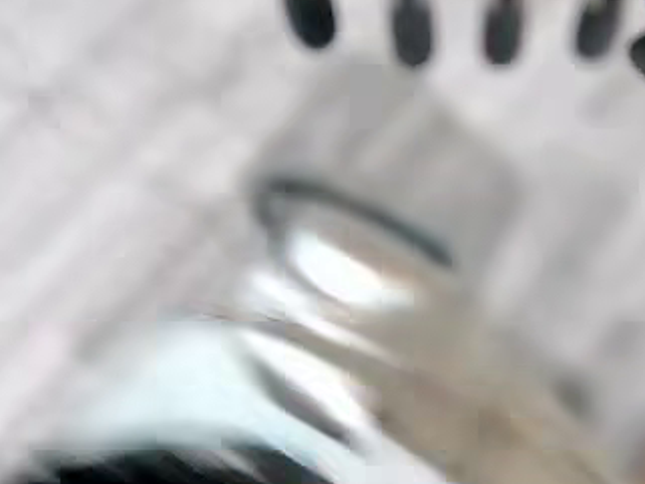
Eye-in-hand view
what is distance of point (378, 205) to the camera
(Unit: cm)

Approximately 57.6 cm

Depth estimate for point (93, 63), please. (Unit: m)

Approximately 0.563 m

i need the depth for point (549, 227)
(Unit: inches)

Approximately 23.0 in

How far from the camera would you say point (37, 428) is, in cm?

Approximately 58.4 cm

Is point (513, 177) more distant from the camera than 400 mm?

Yes

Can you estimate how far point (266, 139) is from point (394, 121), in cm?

Approximately 12.1 cm

